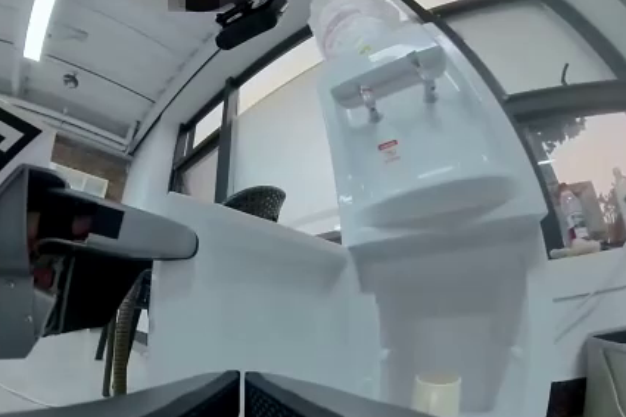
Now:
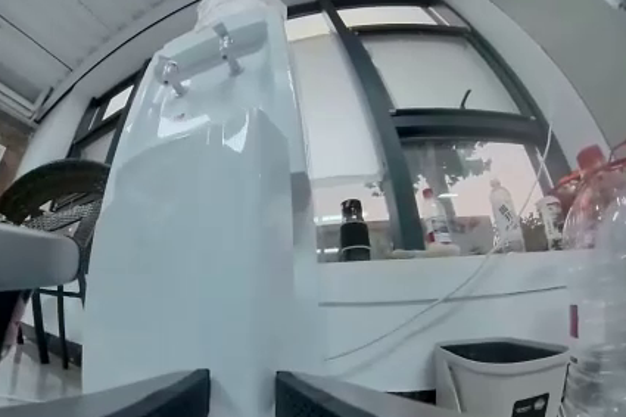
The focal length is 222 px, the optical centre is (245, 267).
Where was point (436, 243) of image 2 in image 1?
[578, 240]
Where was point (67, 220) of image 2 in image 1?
hidden
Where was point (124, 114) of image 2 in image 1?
[222, 134]
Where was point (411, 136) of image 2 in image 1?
[526, 122]
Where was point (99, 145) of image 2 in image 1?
[201, 167]
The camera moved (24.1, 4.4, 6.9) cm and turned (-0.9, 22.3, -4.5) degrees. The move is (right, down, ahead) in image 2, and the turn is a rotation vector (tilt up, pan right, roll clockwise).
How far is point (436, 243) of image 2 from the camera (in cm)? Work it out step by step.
Same point in image 1: (578, 240)
Lens distortion: too large to triangulate
Depth ≈ 44.8 cm
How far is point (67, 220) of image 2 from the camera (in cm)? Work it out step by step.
Same point in image 1: hidden, so can't triangulate
Depth ≈ 72.7 cm
